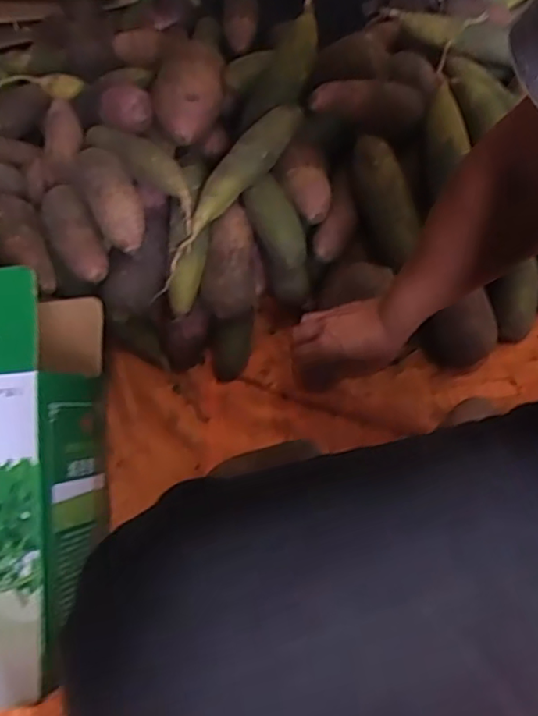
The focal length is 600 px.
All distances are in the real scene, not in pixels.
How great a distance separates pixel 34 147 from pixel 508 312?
81.3 cm

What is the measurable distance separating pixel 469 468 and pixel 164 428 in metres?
0.52

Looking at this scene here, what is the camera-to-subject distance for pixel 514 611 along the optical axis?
26.8 cm

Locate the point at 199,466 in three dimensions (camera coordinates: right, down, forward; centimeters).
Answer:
(-8.1, 12.8, 73.9)

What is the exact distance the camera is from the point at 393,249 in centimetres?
77.9

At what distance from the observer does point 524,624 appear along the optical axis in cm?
26.9

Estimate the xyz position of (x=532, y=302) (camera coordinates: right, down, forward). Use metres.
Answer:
(0.340, -0.072, 0.752)

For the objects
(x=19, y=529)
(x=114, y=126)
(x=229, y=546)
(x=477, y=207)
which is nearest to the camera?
(x=229, y=546)

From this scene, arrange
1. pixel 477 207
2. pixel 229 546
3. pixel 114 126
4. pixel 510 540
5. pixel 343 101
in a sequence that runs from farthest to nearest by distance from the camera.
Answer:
pixel 114 126
pixel 343 101
pixel 477 207
pixel 510 540
pixel 229 546

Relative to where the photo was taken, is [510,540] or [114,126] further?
[114,126]

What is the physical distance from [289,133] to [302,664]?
656mm

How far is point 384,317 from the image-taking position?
0.54 m

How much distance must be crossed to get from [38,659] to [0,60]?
3.274ft

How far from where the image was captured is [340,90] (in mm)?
709

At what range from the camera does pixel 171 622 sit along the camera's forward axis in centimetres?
22.7

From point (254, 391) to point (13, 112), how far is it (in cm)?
62.2

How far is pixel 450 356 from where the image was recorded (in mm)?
769

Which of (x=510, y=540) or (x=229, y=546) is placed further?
(x=510, y=540)

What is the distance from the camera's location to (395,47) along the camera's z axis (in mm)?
1044

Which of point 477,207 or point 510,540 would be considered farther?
point 477,207

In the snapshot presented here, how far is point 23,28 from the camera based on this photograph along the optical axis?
3.948ft

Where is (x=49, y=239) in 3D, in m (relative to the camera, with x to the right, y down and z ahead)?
(-0.274, -0.150, 0.769)

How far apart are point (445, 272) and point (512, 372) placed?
341 millimetres
